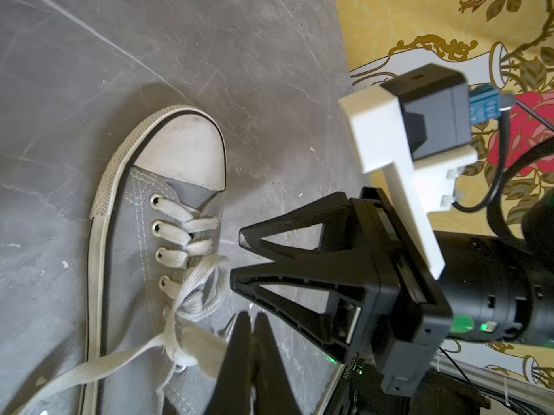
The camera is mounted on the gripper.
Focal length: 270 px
How far forward of the tool tip is the shoe, along the tool axis? No need to be exact. Answer in a sentence.
=> The along-axis distance from the fingertips to the shoe works out to 0.06 m.
Looking at the gripper, is the shoe off to its left or its right? Answer in a sentence.
=> The shoe lies to the gripper's left.
